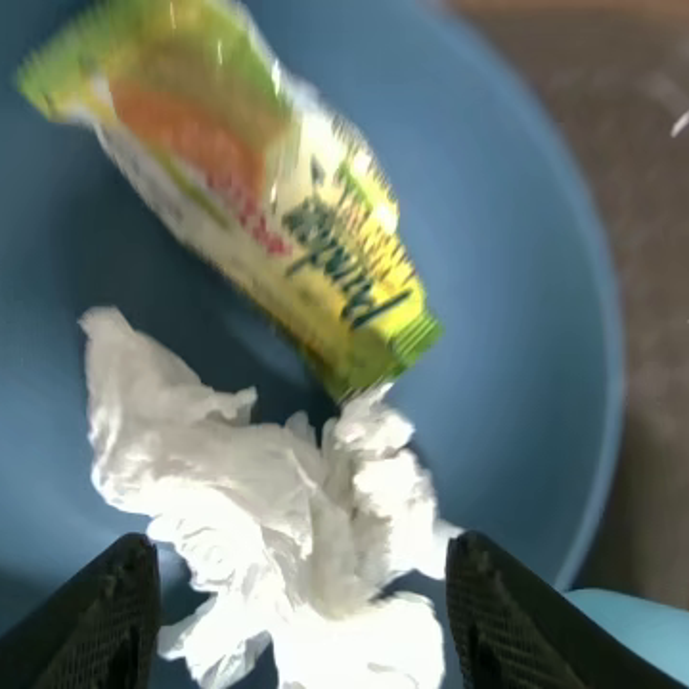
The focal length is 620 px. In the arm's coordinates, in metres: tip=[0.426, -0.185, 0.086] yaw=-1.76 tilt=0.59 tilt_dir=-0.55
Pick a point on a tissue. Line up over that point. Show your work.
Tissue: at (295, 517)
Where the gripper would land: (239, 508)
Gap right in the picture ≈ 0.014 m
Gap up in the picture ≈ -0.002 m
Picture right, in the arm's axes = (cos(yaw), sin(yaw)) = (cos(-1.76), sin(-1.76)) = (-0.188, -0.982)
Picture up, in the arm's axes = (-sin(yaw), cos(yaw)) = (0.982, -0.188)
Move = gap right · picture right + gap up · picture up = 0.014 · (-0.188, -0.982) + (-0.002) · (0.982, -0.188) = (-0.005, -0.013) m
Target = tip + move = (0.426, -0.185) + (-0.005, -0.013) = (0.421, -0.198) m
Distance to move = √((-0.005)² + (-0.013)²) = 0.014 m
Lined up already (within 0.02 m)? 0.014 < 0.02, so yes
